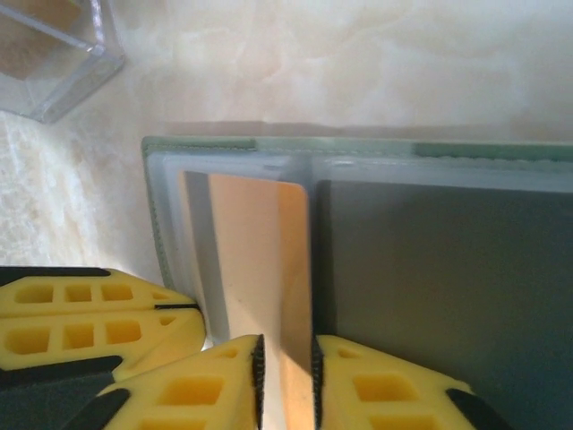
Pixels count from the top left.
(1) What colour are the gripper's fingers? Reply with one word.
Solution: Yellow
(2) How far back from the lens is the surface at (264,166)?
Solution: 91 mm
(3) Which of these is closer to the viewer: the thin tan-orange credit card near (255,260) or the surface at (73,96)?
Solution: The thin tan-orange credit card near (255,260)
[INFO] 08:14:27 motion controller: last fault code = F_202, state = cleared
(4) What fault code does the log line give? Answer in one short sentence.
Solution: The fault code is F_202.
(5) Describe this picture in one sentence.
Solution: Yellow and black gripper fingers reach toward a thin tan-orange card in an open grey-green holder, which lies on a pale marbled surface near a clear plastic container.
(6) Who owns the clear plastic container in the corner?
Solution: I can't tell who owns it from a photo.
